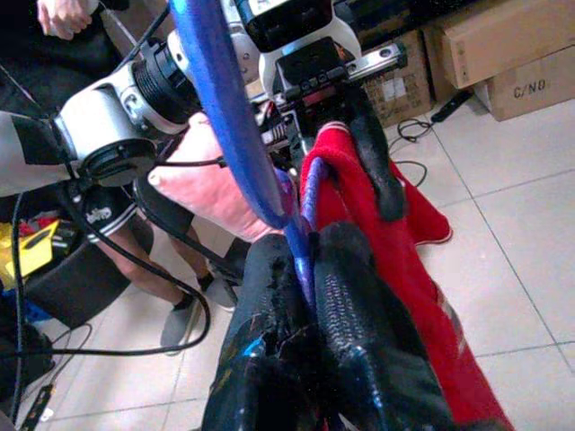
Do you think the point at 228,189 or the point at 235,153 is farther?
the point at 228,189

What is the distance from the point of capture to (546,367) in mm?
835

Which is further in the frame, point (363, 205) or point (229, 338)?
point (363, 205)

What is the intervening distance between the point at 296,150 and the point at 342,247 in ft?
0.456

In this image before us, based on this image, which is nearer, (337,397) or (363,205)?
(337,397)

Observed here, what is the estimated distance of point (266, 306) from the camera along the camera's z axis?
0.065 metres

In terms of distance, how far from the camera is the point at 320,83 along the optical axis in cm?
19.7

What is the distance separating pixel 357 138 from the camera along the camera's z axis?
187 mm

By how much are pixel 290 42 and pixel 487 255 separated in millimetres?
1022

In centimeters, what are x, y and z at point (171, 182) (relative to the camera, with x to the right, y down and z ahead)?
(-26.2, -6.0, 80.9)

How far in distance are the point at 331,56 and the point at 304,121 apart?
3.8cm

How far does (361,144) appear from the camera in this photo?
0.184 meters

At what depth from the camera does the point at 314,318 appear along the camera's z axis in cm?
6.7

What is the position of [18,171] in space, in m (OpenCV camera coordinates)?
(-0.209, -0.030, 0.279)

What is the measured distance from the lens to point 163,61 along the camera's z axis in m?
0.291

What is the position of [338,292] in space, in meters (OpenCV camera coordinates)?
(0.009, 0.015, 0.064)

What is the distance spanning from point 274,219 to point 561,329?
108.3 cm

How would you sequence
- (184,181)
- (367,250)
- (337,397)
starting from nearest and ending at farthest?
(337,397) → (367,250) → (184,181)

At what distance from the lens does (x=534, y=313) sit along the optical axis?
0.906 meters

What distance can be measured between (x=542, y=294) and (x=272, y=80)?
39.79 inches

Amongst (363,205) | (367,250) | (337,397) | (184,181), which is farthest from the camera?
(184,181)

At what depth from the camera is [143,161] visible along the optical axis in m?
0.331
